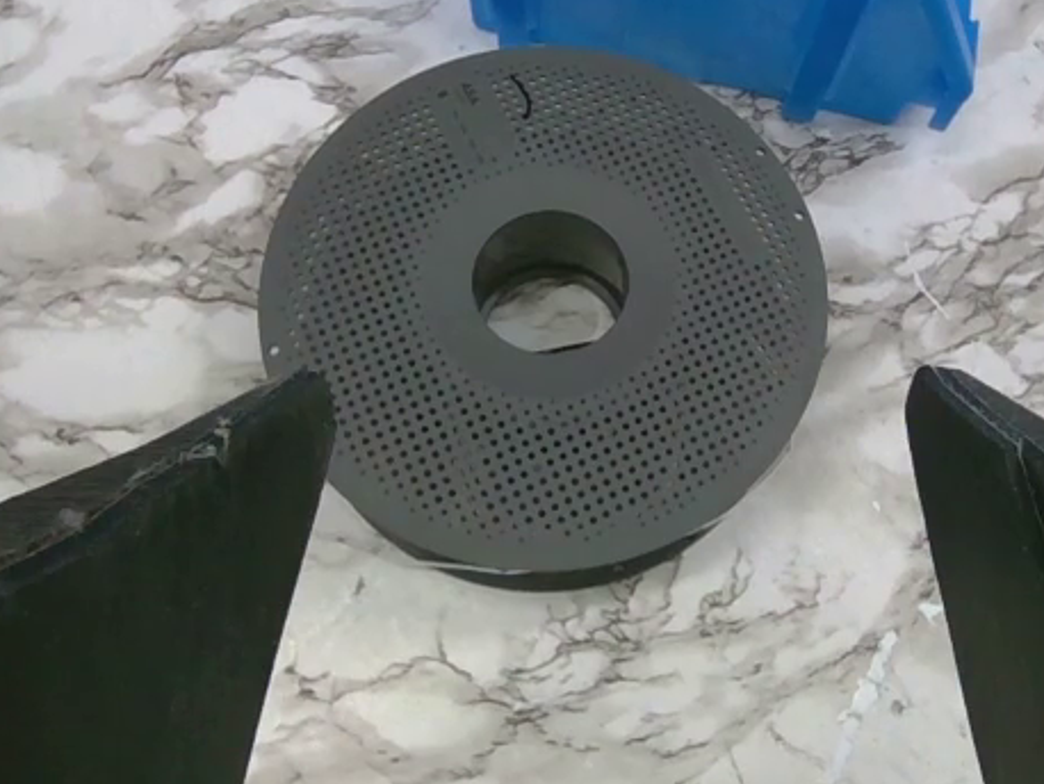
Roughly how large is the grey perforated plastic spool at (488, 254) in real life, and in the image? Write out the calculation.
Actual size: about 19.7 cm
Opposite edges: (351, 117), (735, 501)
Apparent size = sqrt((735 - 351)^2 + (501 - 117)^2) = 543 px
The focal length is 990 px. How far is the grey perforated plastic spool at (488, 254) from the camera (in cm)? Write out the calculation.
Distance = focal length * actual size / apparent size = 990 * 19.7 / 543 = 35.9 cm
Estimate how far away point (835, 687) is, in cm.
36.8
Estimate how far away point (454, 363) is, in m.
0.333
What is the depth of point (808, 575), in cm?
38.4
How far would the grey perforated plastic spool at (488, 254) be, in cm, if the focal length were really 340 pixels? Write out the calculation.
Distance = focal length * actual size / apparent size = 340 * 19.7 / 543 = 12.3 cm
